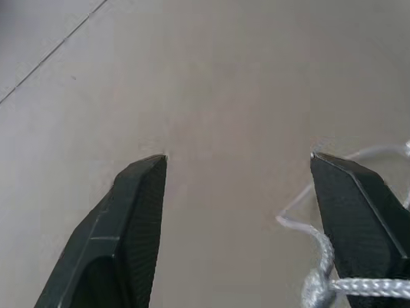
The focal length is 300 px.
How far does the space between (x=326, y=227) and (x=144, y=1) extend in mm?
243

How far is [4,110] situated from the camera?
0.230 meters

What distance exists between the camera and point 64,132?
0.213 m

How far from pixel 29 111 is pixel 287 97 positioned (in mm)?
185

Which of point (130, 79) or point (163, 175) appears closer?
point (163, 175)

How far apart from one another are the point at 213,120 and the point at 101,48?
11.7 cm

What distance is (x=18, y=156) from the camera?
0.695 ft

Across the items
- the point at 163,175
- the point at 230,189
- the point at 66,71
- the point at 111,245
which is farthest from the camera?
the point at 66,71

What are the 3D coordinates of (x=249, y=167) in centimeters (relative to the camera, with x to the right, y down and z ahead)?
(2.6, 0.7, 17.6)

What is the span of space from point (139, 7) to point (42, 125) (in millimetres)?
126

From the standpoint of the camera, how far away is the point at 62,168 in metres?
0.203

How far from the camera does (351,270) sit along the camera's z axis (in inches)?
2.88

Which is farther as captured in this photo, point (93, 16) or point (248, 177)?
point (93, 16)

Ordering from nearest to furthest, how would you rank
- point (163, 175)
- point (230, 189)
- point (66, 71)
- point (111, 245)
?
point (111, 245)
point (163, 175)
point (230, 189)
point (66, 71)

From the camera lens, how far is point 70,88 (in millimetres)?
229

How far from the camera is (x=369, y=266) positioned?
2.55 inches

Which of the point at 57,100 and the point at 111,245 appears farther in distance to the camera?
the point at 57,100

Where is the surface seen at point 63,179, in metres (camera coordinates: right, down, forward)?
(-0.092, 0.016, 0.200)

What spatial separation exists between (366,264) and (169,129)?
0.496 ft

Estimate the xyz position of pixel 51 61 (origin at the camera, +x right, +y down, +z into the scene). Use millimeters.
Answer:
(-123, -75, 244)

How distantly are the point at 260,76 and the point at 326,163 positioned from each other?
12.5 centimetres

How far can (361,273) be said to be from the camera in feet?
0.224

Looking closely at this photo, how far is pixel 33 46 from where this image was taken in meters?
0.251
